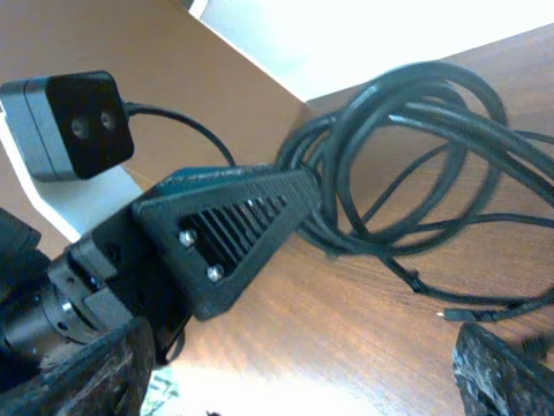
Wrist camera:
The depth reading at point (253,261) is 0.175 m.
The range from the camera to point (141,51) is 0.921 m.
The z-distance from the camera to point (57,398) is 0.062 m.
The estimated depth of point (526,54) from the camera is 0.479 m.
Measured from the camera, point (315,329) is 0.572 m away.
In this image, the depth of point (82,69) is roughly 0.877 m.
